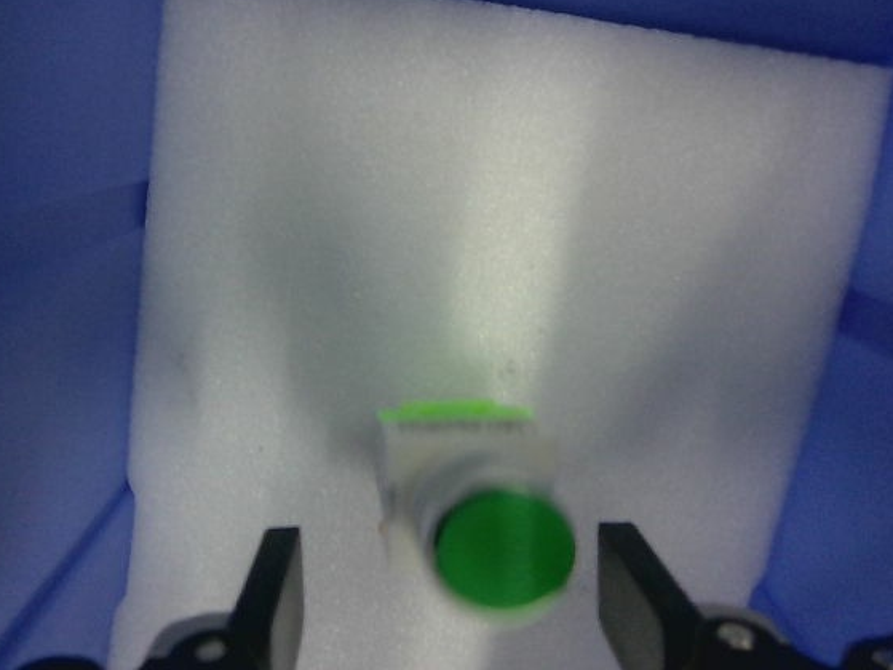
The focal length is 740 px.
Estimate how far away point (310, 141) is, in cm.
19.9
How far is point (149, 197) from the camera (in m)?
0.20
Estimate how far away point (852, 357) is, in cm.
20.1
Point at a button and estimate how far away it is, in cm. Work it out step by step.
Position in the image: (480, 502)
Edges: (504, 488), (504, 610)
Span in the image = 610 - 488 = 122 px
Actual span ≈ 2.8 cm
Depth = focal length × actual span / span in the image = 740 × 2.8 / 122 = 17.0 cm
